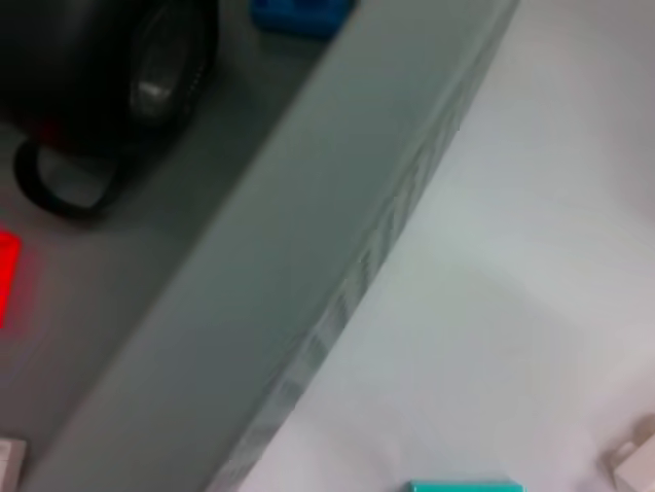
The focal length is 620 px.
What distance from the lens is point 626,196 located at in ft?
0.68

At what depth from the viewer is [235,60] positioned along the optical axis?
0.736ft

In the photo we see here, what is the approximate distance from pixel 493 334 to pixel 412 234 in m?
0.04

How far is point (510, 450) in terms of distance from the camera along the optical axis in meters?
0.19

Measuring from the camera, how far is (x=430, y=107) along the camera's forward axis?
4.9 centimetres

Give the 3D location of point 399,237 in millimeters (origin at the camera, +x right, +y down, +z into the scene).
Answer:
(24, -3, 205)

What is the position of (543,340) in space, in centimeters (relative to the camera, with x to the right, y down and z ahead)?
(6.7, 2.9, 19.7)

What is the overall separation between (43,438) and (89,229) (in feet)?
0.22

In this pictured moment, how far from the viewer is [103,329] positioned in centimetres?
20.4

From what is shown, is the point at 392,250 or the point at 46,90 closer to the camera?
the point at 46,90

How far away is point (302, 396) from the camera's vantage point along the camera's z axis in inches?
7.70

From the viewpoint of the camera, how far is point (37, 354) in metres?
0.20

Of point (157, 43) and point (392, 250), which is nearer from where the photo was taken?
point (157, 43)

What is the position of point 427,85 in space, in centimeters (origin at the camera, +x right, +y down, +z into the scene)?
(0.8, -1.2, 4.9)

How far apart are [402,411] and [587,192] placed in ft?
0.30

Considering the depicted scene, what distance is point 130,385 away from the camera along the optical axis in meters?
0.04

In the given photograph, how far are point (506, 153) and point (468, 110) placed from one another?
1.9cm

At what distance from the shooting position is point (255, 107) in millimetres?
220

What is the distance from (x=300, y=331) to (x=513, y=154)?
7.08 inches

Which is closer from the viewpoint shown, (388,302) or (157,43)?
(157,43)
